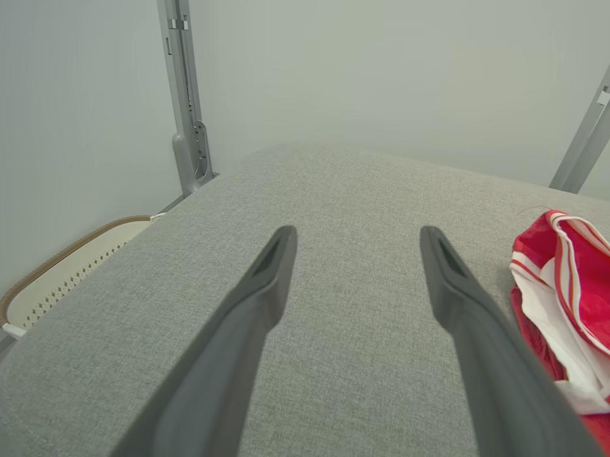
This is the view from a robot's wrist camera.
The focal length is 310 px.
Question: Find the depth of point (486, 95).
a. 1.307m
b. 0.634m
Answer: b. 0.634m

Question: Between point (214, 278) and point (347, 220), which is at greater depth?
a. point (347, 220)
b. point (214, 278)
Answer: a. point (347, 220)

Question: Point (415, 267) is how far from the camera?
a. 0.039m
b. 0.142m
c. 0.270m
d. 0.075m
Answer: c. 0.270m

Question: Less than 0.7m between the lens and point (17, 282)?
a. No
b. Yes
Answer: b. Yes

